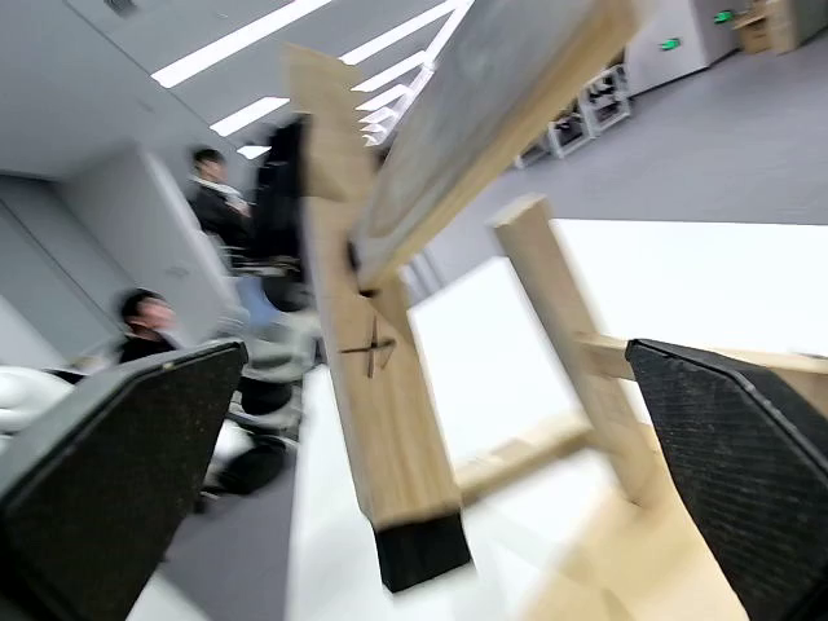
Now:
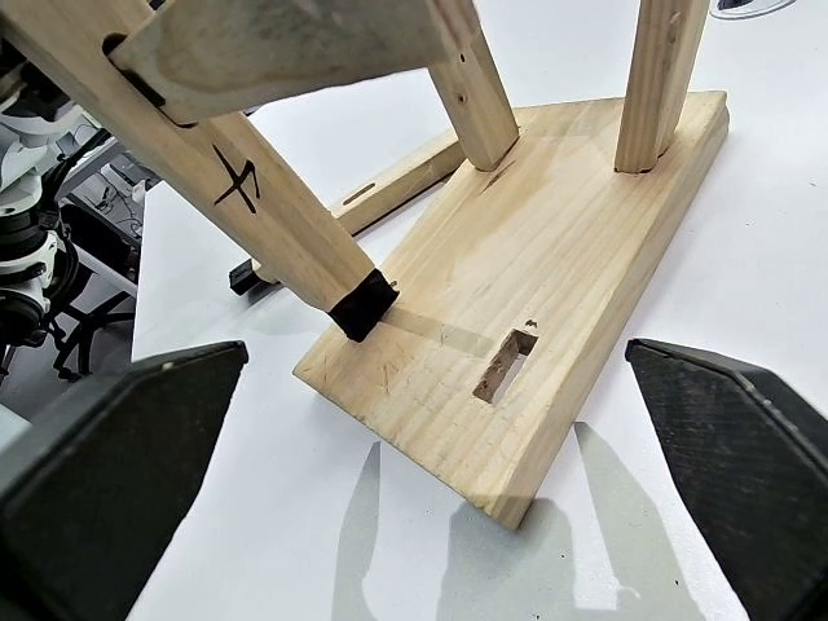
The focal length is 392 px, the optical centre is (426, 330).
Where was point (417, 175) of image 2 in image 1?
[573, 444]
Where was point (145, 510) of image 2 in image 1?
on the gripper
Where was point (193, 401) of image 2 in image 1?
on the gripper
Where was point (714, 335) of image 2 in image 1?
out of view
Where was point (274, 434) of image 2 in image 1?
out of view
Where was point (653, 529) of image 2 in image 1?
out of view
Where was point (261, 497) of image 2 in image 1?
out of view
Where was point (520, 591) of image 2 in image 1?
out of view
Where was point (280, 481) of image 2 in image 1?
out of view
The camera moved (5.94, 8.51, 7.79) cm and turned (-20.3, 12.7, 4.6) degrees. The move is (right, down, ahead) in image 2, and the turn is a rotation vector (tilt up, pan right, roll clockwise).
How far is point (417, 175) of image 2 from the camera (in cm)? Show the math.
Match in image 1: (573, 444)
Lens distortion: small
With the camera's turn undone = (573, 444) rotated by (20.3, -12.7, -4.6) degrees = (479, 292)
Disparity in y = 292 - 175 = 117 px
Pixels from centre = 292 - 330 = -38 px
Depth = (focal length * move down - pixels from centre * move ahead) / disparity = (392 * 8.51 - (-38) * 7.79) / 117 = (3335.92 - (-296.02)) / 117 = 3631.94 / 117 = 31.0 cm
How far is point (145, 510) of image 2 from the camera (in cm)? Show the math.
Match in image 1: it moves with the camera, so can't triangulate
Estimated depth: about 6.4 cm
